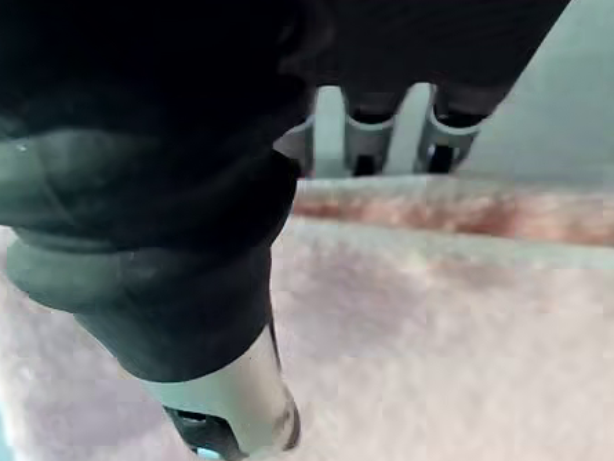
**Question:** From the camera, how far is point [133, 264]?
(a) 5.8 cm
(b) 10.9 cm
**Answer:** a

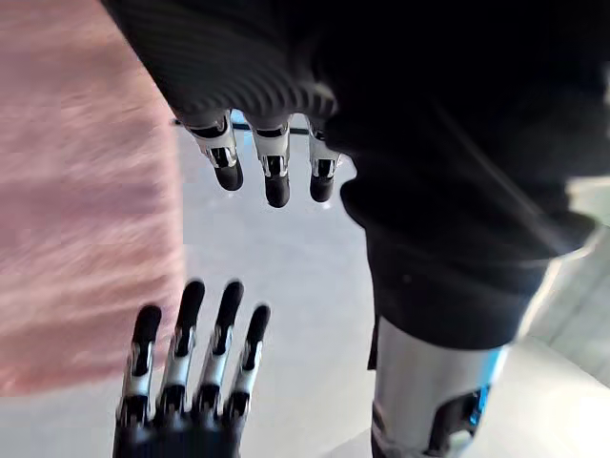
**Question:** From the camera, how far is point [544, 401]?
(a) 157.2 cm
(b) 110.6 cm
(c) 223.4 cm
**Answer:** b

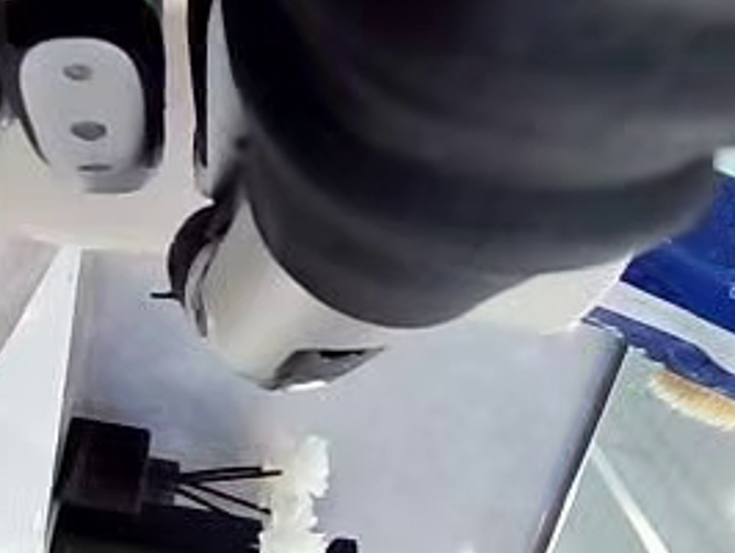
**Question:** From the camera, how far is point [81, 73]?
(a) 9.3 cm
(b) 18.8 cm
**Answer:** a

